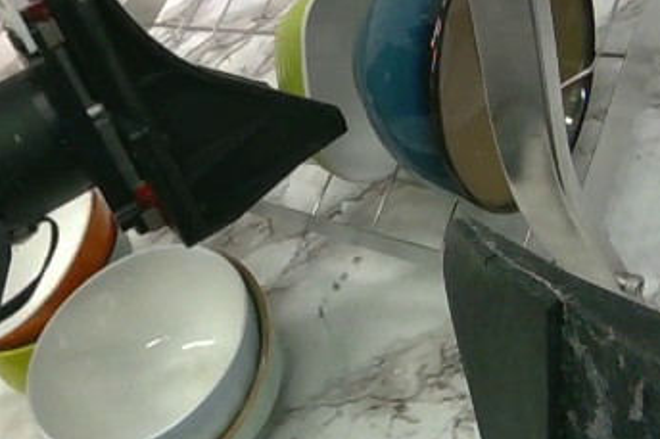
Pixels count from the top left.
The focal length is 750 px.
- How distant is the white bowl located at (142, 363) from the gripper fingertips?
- 0.269 m
